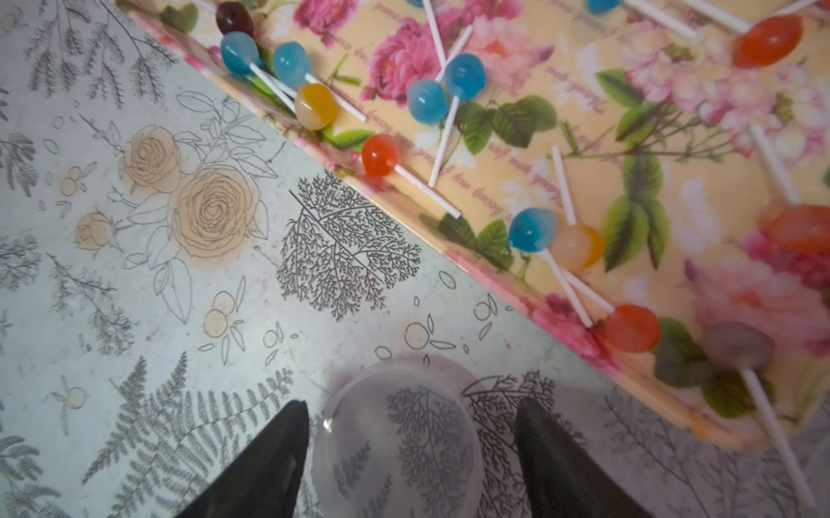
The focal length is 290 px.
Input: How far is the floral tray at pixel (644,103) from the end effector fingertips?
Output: approx 0.133 metres
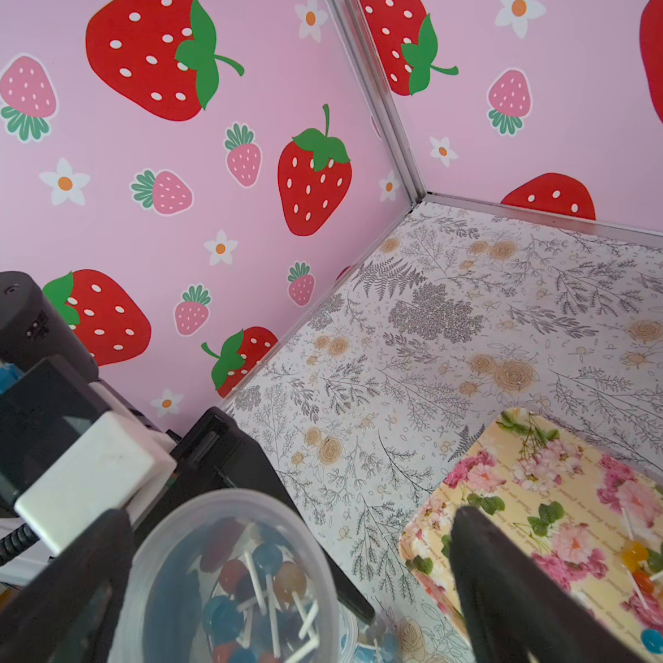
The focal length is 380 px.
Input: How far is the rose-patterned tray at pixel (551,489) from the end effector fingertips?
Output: approx 0.418 metres
